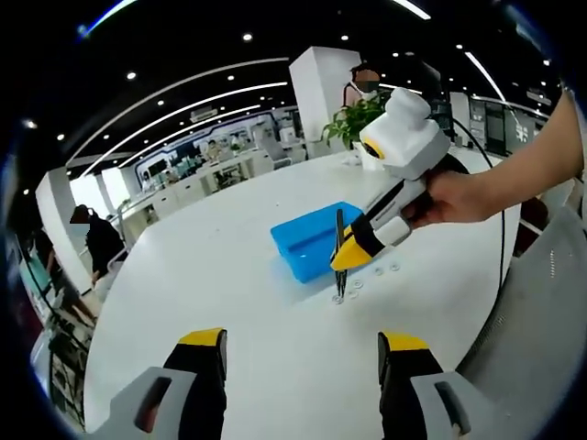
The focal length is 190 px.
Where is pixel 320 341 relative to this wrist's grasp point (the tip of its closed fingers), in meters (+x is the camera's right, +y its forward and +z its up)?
(0.018, 0.097, -0.070)

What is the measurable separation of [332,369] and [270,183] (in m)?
0.80

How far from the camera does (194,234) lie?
22.40 inches

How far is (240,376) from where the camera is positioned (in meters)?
0.18

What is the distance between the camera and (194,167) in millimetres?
4296

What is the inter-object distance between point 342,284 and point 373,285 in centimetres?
6.7

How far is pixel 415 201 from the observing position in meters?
0.15

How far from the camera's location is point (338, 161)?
0.96m

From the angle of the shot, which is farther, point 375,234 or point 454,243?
point 454,243

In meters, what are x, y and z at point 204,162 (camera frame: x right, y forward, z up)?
(-2.595, 4.363, 1.968)

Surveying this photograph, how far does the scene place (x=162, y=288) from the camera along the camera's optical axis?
359 millimetres

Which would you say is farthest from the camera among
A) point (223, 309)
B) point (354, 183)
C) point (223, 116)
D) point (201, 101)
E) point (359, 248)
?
point (223, 116)

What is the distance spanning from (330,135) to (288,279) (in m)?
0.62

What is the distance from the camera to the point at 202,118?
156.77 inches

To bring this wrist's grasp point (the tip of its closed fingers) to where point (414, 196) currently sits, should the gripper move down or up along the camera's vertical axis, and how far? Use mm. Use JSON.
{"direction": "up", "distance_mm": 94}

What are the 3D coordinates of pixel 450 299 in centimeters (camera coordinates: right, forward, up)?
(20.8, 20.4, -8.8)

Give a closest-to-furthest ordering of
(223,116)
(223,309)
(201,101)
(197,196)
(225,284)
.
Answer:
(223,309)
(225,284)
(197,196)
(201,101)
(223,116)

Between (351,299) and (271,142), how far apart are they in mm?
2869

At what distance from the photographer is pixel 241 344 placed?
0.23 m

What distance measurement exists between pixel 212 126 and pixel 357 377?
18.854 feet

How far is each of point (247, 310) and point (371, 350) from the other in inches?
7.50

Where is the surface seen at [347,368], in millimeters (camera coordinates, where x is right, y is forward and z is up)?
(49, 175, -145)

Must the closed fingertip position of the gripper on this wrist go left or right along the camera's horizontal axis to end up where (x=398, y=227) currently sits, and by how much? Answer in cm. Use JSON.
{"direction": "right", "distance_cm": 8.2}

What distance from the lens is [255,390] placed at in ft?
0.55

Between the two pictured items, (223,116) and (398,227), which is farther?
(223,116)

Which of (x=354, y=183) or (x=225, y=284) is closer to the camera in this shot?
(x=225, y=284)

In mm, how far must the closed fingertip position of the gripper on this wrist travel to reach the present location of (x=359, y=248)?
101
